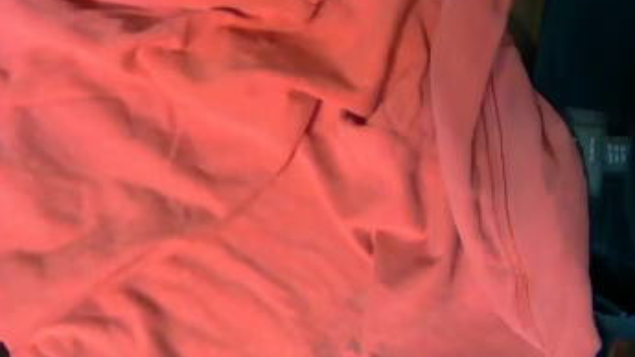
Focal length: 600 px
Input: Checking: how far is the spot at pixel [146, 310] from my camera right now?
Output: 321 mm.
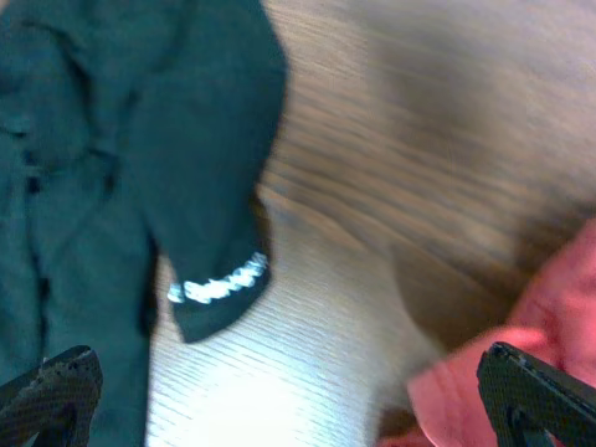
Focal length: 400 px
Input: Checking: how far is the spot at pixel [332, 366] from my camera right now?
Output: 236 mm.
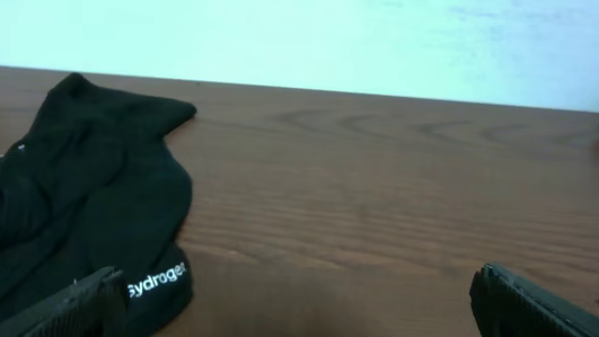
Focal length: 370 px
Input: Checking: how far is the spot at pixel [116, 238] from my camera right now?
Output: 298 mm.
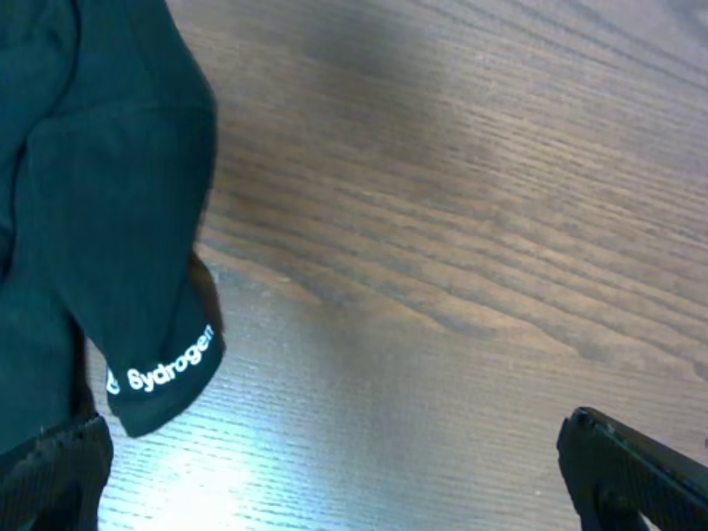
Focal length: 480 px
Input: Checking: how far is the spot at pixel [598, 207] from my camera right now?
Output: 308 mm.
